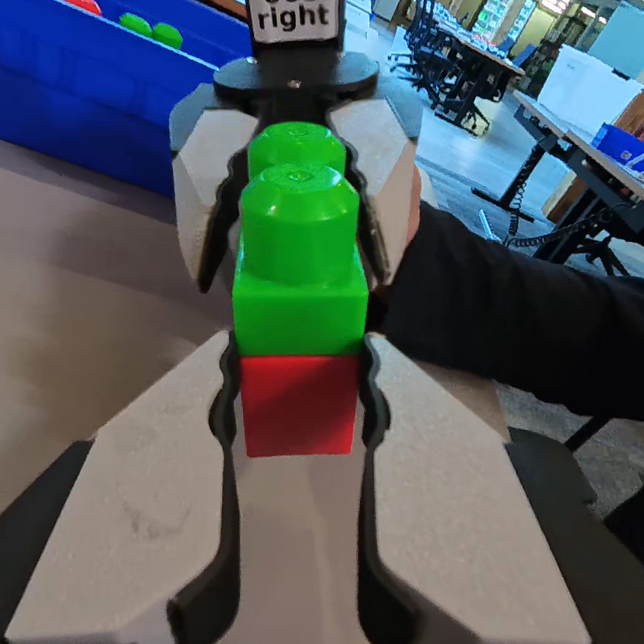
[request] Can you see whether pixel column 502, row 235 or pixel column 24, row 573 is farther from the camera?
[reply] My answer is pixel column 502, row 235.
[request] Can you see whether pixel column 301, row 264 or pixel column 402, row 607 is farther from the camera?
[reply] My answer is pixel column 301, row 264.
[request] Can you see whether pixel column 154, row 616 or pixel column 258, row 58 is farther from the camera?
[reply] My answer is pixel column 258, row 58.
[request] Camera distance of pixel column 563, row 65? No need to be exact.
[reply] Somewhere near 141 in.
[request] So how far is pixel column 563, row 65 from pixel column 402, row 607? No need to be exact.
[reply] Close to 163 in.
